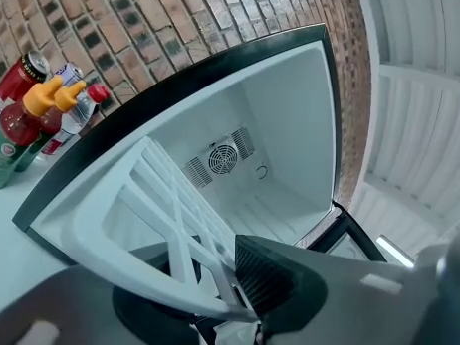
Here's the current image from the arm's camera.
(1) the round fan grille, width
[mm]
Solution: Roughly 80 mm.
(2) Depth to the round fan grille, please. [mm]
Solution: Roughly 386 mm.
